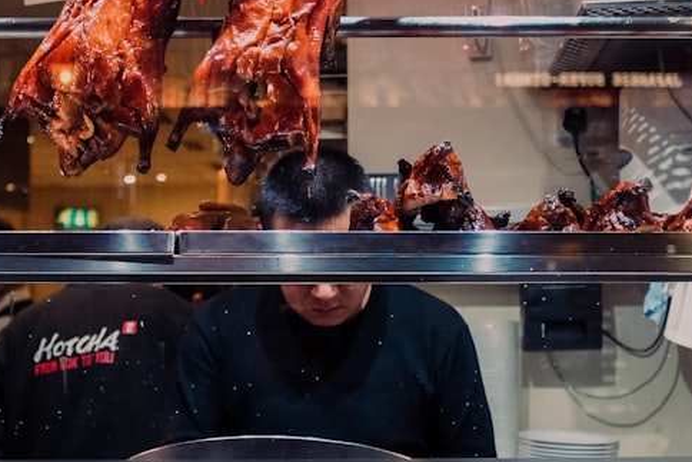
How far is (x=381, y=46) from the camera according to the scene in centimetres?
359

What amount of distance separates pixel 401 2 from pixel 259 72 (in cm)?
148

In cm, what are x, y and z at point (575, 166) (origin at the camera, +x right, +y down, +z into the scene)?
(69, -20, 347)

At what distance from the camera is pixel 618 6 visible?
296cm

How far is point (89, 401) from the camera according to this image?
9.90 feet

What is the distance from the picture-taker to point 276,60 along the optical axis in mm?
2003

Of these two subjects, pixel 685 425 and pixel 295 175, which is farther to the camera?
pixel 685 425

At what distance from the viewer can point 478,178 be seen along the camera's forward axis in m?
3.43

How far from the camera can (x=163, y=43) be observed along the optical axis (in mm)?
2095

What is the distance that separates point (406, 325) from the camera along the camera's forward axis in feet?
9.81

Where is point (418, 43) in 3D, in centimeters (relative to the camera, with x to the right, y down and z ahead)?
(23, -61, 363)

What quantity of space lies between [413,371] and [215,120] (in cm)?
116

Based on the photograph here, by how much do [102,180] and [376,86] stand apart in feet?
3.05

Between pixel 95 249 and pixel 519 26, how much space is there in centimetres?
93

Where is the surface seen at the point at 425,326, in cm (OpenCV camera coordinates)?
(21, 25, 300)

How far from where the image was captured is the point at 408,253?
1923 mm

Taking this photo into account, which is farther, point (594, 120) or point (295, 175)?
point (594, 120)

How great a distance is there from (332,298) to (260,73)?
104cm

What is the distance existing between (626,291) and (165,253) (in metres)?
1.98

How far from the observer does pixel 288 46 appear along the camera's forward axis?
2019 mm
